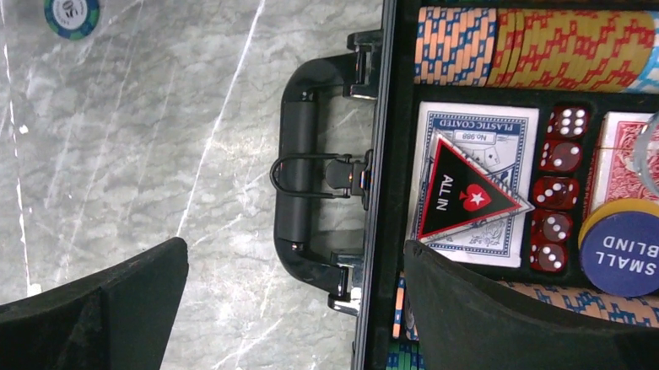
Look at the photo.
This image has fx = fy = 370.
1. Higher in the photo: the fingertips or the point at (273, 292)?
The fingertips
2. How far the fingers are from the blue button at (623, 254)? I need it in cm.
18.5 centimetres
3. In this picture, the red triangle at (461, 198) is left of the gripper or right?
Right
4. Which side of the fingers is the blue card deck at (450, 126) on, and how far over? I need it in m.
0.087 metres to the right
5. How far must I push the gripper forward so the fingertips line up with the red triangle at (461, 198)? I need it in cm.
5.2 centimetres
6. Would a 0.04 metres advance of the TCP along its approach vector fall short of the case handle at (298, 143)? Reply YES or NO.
YES
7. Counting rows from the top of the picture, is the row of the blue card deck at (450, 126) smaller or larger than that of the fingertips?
Smaller
